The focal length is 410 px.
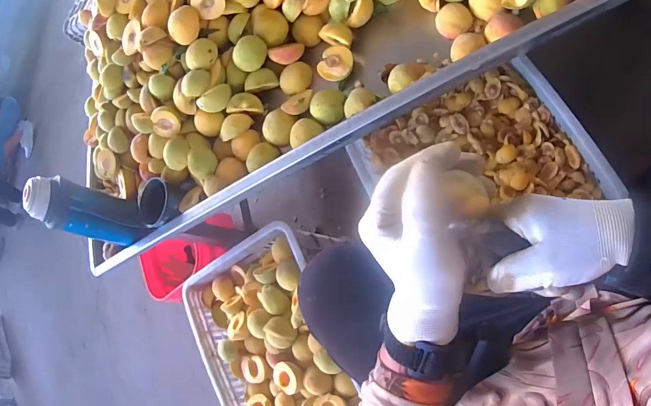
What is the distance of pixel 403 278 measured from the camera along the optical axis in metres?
0.30

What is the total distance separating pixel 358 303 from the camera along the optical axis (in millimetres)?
391

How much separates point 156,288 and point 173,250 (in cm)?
13.6

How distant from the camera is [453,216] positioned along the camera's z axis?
27.8 centimetres

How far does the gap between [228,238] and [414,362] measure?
0.83 metres

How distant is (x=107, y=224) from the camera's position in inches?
27.22

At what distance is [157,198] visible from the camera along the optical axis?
0.73 m

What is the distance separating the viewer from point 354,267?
0.39m

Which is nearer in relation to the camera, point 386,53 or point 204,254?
point 386,53

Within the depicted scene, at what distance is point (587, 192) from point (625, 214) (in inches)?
15.85

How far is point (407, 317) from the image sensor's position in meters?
0.31

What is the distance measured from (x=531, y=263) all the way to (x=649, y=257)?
0.09 m

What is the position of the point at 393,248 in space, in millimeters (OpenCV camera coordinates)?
(49, 34, 294)

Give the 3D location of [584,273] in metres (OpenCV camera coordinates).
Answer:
(0.178, 0.056, 0.241)

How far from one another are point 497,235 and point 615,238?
0.09 meters

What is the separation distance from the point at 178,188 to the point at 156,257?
0.42 meters

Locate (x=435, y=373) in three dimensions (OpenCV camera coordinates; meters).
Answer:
(0.084, 0.143, 0.306)

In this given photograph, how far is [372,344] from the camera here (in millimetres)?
385

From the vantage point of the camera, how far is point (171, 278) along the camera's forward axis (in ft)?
3.53
